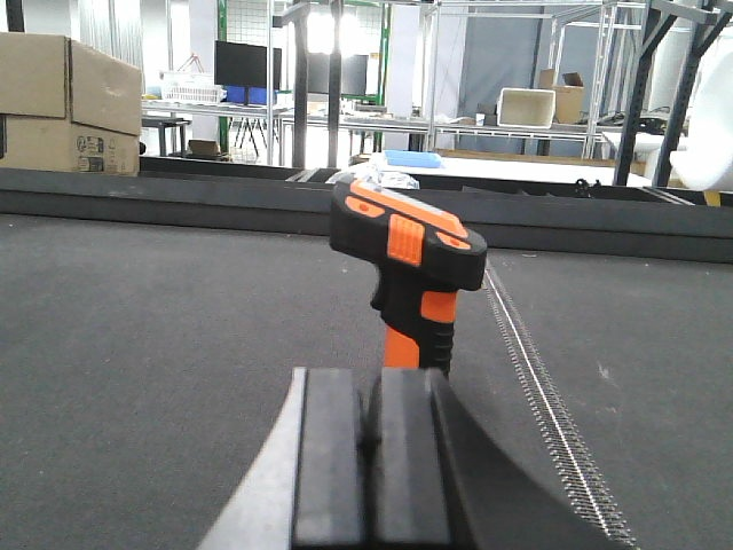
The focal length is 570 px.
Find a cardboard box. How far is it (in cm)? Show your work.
Position in the image: (70, 97)
Edges: (65, 171), (72, 40)
Span in the image = sqrt((72 - 65)^2 + (171 - 40)^2) = 131 px
Physical span ≈ 21.4 cm
Distance = focal length * physical span / span in the image = 570 * 21.4 / 131 = 93.1 cm
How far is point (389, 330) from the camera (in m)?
0.37
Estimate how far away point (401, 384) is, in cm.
10.8
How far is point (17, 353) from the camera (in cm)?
51.0
